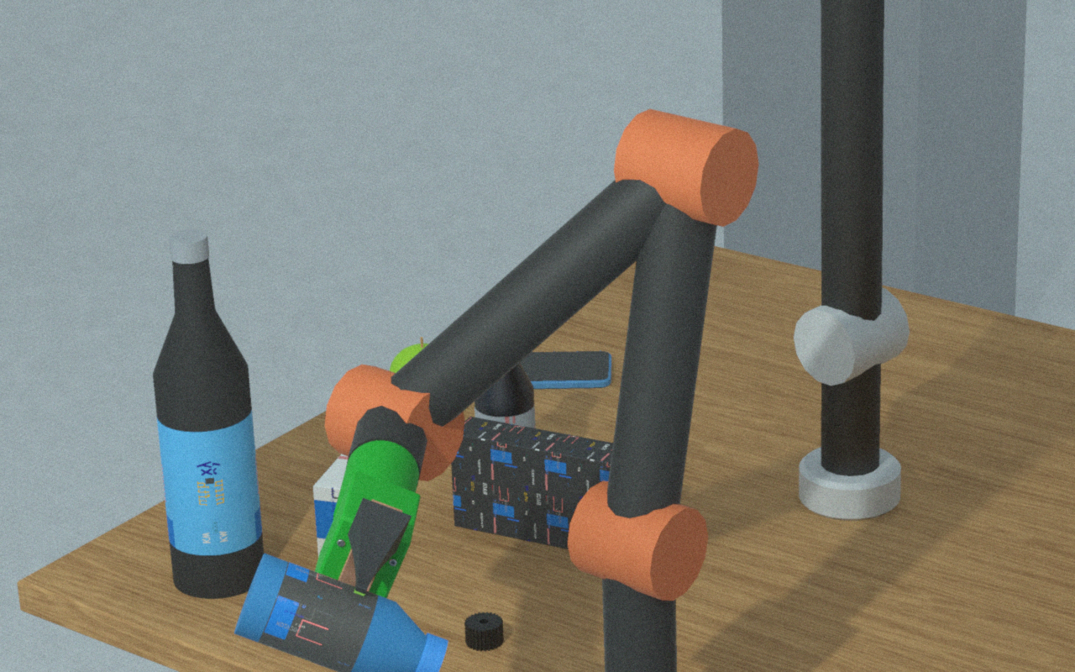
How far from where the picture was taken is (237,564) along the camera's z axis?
2225 mm

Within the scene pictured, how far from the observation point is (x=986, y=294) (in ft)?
14.282

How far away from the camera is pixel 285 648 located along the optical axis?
166.3 centimetres

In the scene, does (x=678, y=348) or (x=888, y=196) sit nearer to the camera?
(x=678, y=348)

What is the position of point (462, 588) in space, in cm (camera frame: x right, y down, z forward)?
(-6.1, 20.5, 223.3)

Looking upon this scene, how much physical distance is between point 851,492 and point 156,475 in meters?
2.060

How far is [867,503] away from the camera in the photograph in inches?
90.83

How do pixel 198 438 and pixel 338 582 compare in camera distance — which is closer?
pixel 338 582

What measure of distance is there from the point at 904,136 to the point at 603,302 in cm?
140.5

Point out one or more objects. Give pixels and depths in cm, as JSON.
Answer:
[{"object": "gear", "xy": [484, 631], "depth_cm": 213.2}, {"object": "box", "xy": [523, 480], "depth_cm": 228.0}]

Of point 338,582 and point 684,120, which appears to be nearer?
point 338,582

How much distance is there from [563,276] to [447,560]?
489mm

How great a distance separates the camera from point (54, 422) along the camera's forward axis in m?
4.364

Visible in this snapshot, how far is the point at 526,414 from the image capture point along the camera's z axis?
2.338 m

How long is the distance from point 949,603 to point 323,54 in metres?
4.056

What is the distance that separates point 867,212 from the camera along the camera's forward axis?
2224 millimetres

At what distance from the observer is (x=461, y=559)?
2.279 meters

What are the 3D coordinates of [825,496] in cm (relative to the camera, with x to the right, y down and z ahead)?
(24.2, 13.4, 231.1)
